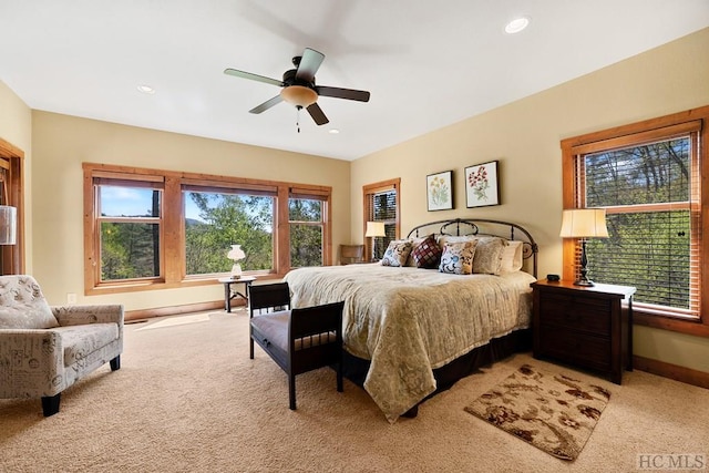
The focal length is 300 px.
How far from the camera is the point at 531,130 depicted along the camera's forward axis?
3416 millimetres

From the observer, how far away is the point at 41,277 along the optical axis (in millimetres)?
3814

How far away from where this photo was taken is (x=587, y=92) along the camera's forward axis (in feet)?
9.74

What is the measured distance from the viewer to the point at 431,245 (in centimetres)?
380

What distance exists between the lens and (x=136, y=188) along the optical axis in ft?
14.5

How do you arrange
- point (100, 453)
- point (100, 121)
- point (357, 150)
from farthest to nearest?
1. point (357, 150)
2. point (100, 121)
3. point (100, 453)

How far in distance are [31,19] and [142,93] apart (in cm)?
115

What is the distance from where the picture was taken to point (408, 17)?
7.18ft

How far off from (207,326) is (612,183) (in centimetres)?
486

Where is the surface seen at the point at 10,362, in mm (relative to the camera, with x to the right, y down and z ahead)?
(-2215, 813, 1959)

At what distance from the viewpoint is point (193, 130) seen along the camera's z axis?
451 cm

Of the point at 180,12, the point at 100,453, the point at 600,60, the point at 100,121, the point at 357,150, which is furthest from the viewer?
the point at 357,150

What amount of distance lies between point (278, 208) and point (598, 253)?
459cm

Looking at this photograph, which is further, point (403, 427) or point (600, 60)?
point (600, 60)

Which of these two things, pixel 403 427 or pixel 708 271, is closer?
pixel 403 427

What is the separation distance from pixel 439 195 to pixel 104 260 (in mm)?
4857

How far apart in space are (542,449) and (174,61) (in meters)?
3.95

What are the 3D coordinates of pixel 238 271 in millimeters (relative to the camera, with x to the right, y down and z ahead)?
(-1864, 571, 4898)

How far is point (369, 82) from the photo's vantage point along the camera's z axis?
3.12 m

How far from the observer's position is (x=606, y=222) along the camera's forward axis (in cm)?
284

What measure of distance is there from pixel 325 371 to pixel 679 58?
12.8 feet

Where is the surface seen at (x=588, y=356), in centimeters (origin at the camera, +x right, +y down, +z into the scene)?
(194, 99, 252)

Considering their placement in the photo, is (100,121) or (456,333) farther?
(100,121)
